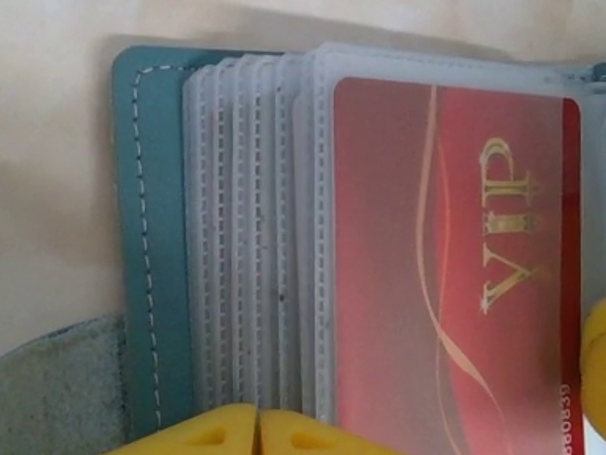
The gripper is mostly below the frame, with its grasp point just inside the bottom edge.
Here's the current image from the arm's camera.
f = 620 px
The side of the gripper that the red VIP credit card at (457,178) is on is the right.
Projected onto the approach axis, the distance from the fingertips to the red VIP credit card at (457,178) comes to 24 millimetres.
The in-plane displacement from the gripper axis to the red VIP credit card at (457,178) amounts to 32 millimetres right and 32 millimetres up.
